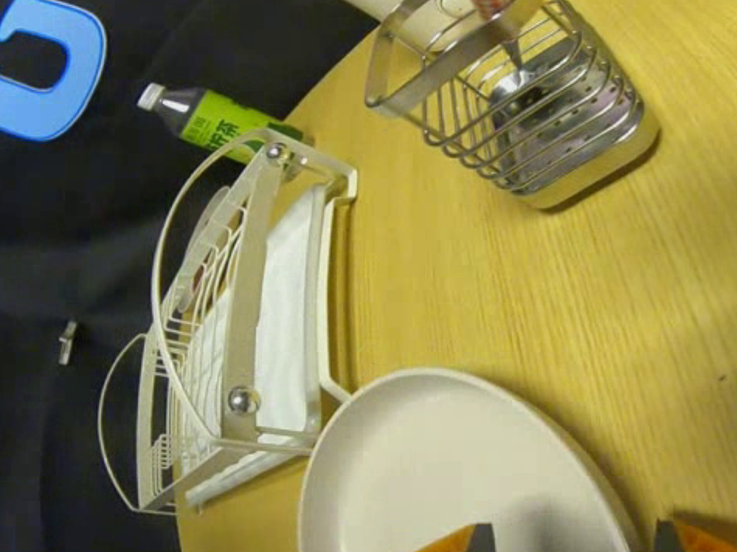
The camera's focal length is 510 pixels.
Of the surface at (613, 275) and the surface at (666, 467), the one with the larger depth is the surface at (613, 275).
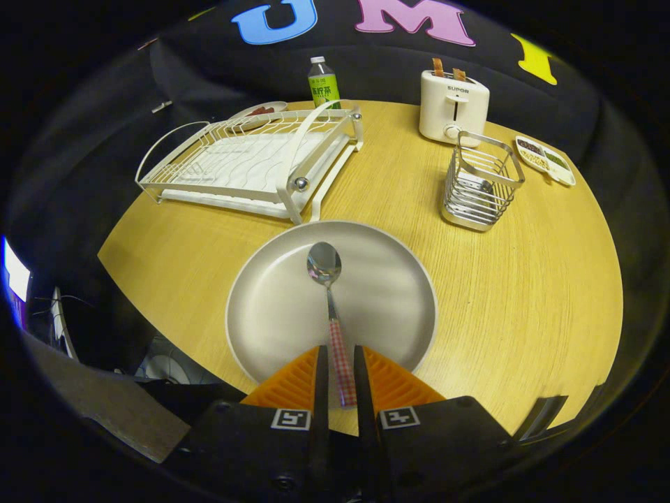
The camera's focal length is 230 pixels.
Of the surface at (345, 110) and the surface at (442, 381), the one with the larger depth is the surface at (345, 110).
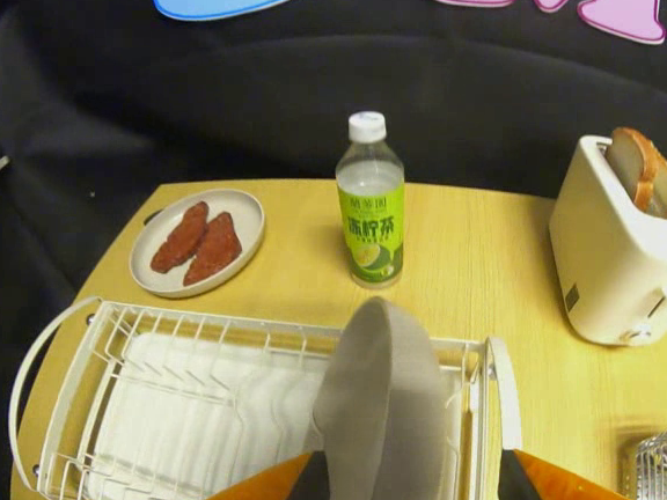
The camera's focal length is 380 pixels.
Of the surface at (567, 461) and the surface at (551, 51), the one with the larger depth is the surface at (551, 51).
